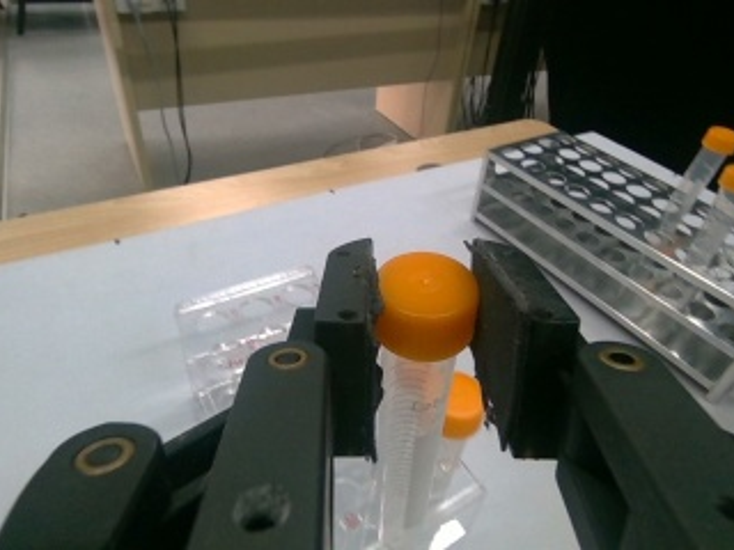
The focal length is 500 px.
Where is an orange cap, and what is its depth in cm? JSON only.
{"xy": [430, 292], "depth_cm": 9.8}
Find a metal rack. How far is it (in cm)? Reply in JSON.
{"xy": [569, 202], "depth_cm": 37.4}
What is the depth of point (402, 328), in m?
0.10
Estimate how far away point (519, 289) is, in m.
0.08
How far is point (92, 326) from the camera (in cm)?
33.3
